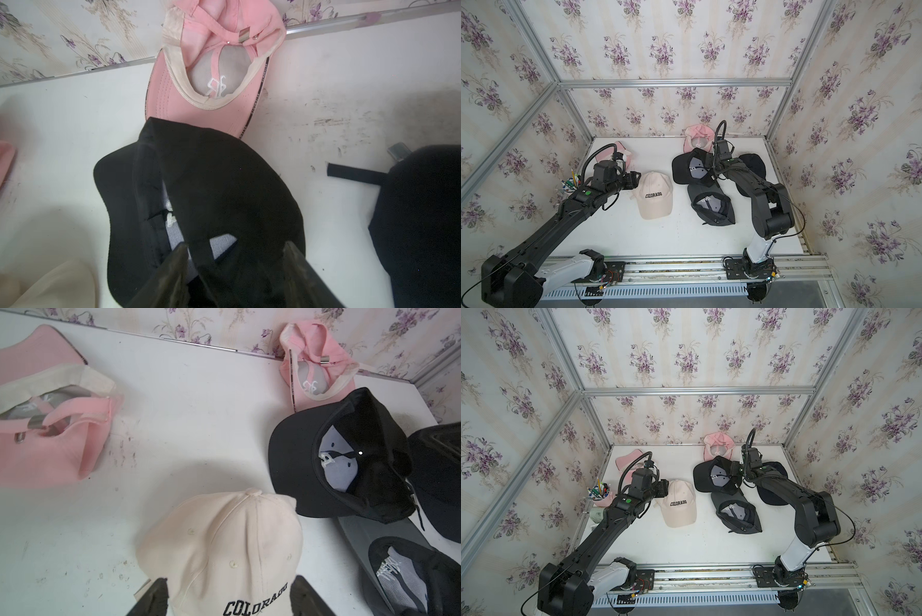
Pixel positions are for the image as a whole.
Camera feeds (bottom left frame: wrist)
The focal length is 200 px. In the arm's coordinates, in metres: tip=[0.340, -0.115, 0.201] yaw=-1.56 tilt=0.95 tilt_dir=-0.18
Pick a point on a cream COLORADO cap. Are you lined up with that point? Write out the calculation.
Cream COLORADO cap: pixel (228, 537)
Spot straight below the gripper: (199, 582)
Offset right in the picture ~ 0.021 m
Offset up in the picture ~ 0.038 m
Picture right, in the arm's axes = (cos(yaw), sin(yaw)) = (cos(-1.56), sin(-1.56)) = (0.011, -1.000)
Picture up, in the arm's axes = (-sin(yaw), cos(yaw)) = (1.000, 0.011)
Move = offset right * picture right + offset up * picture up = 0.021 * (0.011, -1.000) + 0.038 * (1.000, 0.011) = (0.038, -0.021) m
Target = tip + move = (0.340, -0.115) + (0.038, -0.021) = (0.378, -0.136) m
Distance to move = sqrt(0.038**2 + (-0.021)**2) = 0.043 m
Lined up (within 0.02 m)? 0.043 >= 0.02, so no
